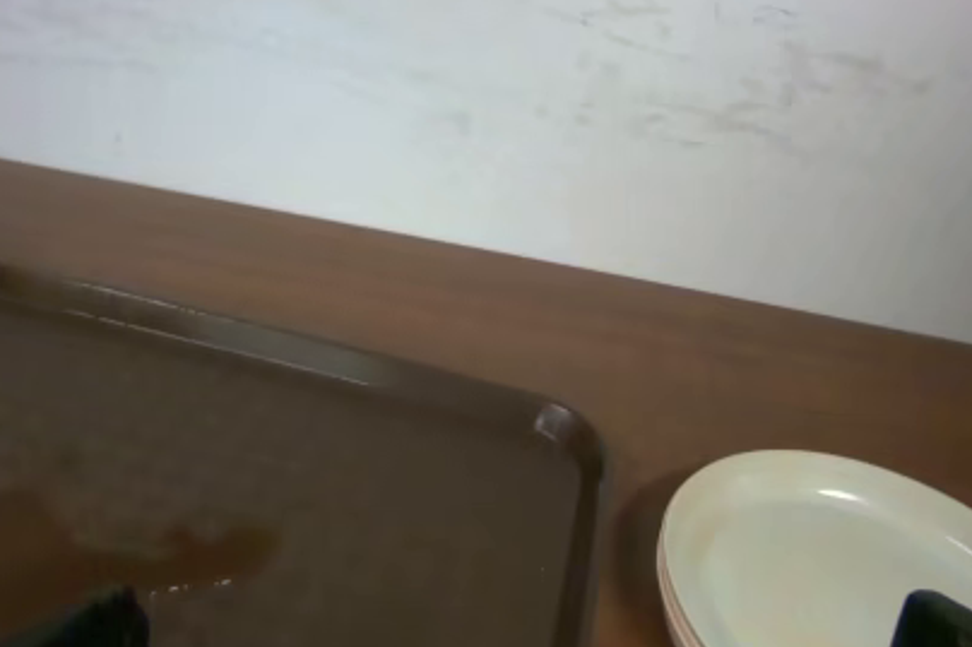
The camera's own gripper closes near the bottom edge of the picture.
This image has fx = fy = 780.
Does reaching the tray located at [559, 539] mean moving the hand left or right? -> right
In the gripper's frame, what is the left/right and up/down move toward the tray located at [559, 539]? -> 1.8 centimetres to the right; 15.5 centimetres down
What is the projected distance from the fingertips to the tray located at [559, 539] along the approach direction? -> 21.0 centimetres
